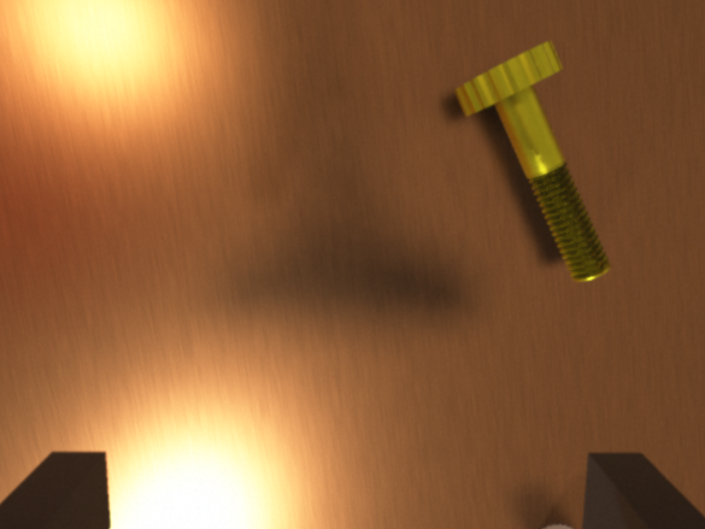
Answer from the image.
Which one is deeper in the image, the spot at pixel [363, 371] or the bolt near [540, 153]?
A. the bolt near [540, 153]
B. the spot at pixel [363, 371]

B

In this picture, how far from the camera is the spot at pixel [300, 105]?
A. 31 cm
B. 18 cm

B

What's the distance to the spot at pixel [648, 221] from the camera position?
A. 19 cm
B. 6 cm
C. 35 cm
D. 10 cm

A

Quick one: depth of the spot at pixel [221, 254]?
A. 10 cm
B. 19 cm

B

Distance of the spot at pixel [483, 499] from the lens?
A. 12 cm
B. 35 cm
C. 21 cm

C

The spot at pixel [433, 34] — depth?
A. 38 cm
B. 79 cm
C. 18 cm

C

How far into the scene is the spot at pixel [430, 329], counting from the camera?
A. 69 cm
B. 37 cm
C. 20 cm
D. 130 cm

C

